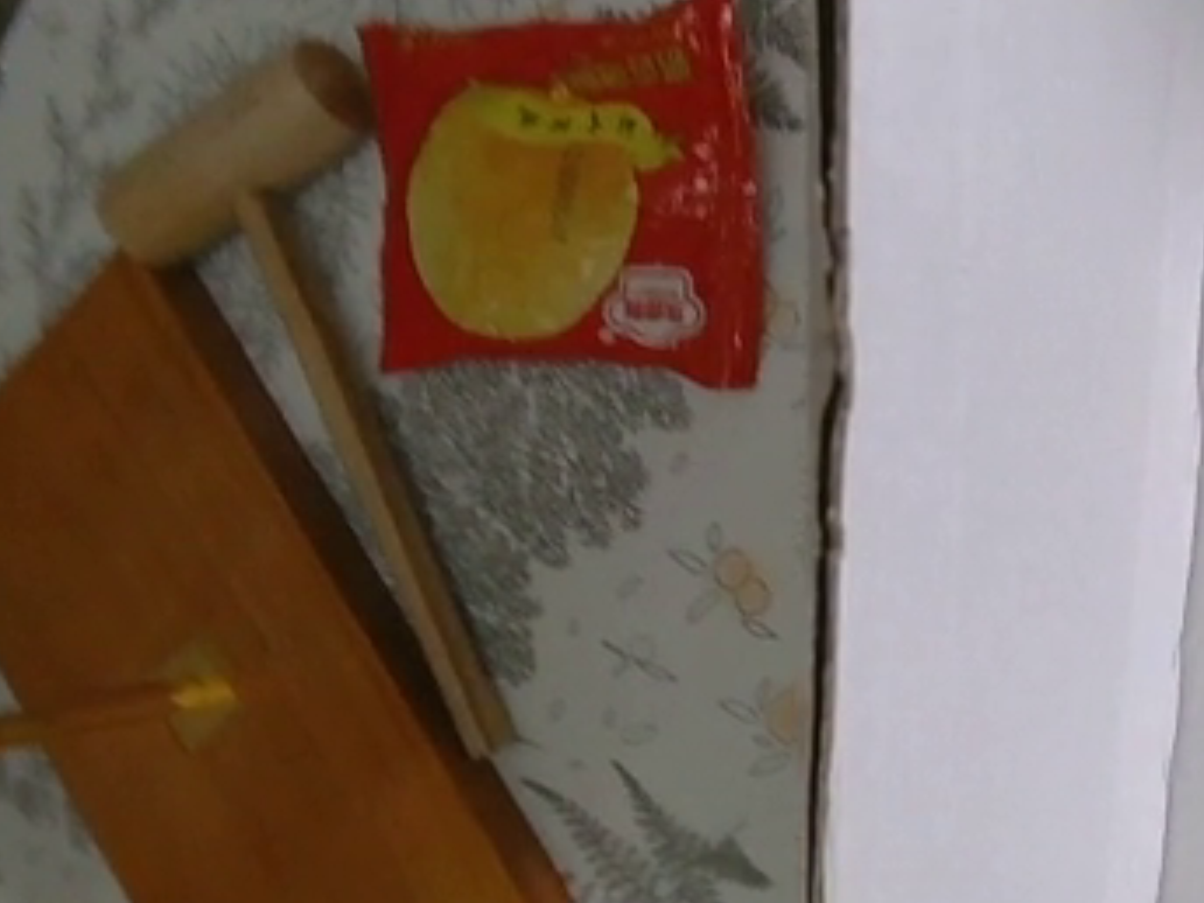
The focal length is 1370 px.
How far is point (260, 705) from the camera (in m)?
0.359
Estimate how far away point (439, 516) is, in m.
0.352
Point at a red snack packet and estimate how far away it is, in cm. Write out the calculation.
Location: (568, 162)
Opposite edges: (554, 23), (576, 358)
Span in the image = sqrt((576 - 554)**2 + (358 - 23)**2) = 336 px
Real span ~ 7.8 cm
Depth = focal length * real span / span in the image = 1370 * 7.8 / 336 = 31.8 cm
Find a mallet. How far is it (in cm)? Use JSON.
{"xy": [288, 120], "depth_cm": 32.5}
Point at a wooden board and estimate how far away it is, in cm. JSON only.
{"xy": [127, 516], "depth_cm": 36.8}
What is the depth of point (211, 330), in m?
0.361
